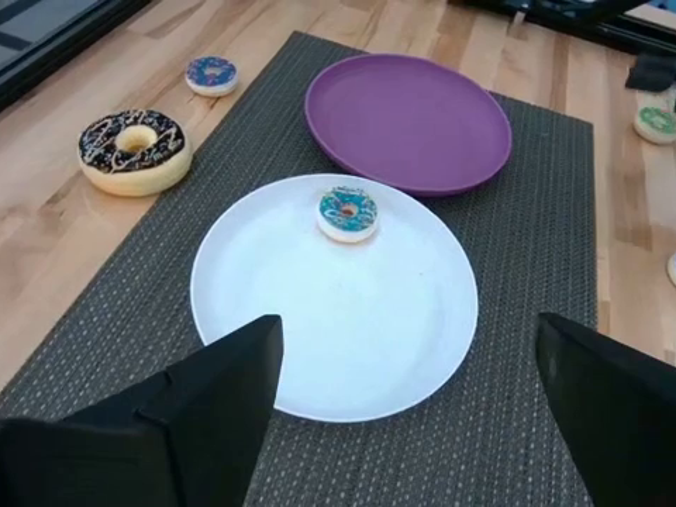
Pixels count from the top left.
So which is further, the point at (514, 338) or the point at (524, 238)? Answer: the point at (524, 238)
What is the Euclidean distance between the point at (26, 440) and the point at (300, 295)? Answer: around 0.287 m
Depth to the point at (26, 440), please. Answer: around 0.040 m
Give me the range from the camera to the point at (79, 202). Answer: around 0.361 m
